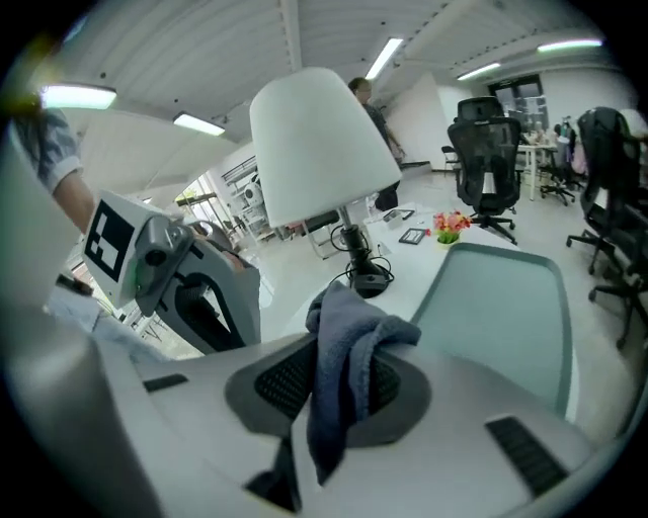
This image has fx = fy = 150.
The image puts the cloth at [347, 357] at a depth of 7 centimeters.
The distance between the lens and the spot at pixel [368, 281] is 27 centimeters.
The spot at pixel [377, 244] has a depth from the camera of 112 centimeters.
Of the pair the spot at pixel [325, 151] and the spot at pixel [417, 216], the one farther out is the spot at pixel [417, 216].
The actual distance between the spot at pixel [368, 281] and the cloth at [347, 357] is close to 20 centimeters.
